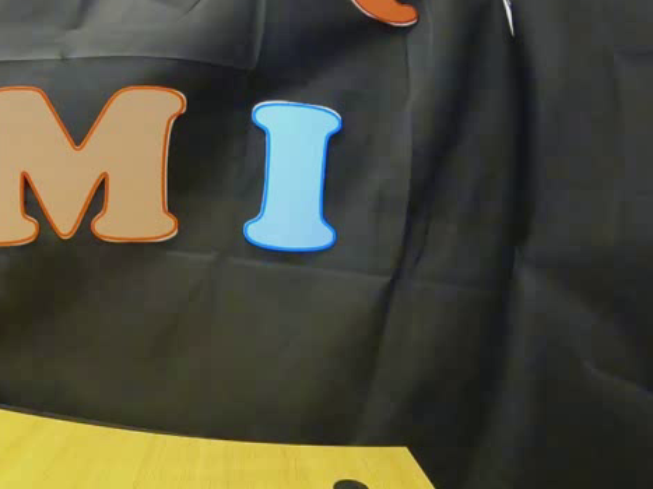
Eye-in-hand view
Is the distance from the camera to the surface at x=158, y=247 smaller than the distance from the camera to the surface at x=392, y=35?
yes

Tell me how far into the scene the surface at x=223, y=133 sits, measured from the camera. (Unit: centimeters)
70.9 cm

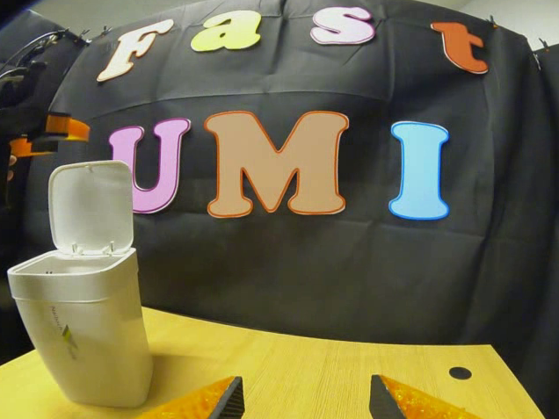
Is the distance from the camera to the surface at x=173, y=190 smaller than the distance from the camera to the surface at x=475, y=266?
no

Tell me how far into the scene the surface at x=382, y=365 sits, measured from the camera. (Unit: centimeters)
46.8 cm

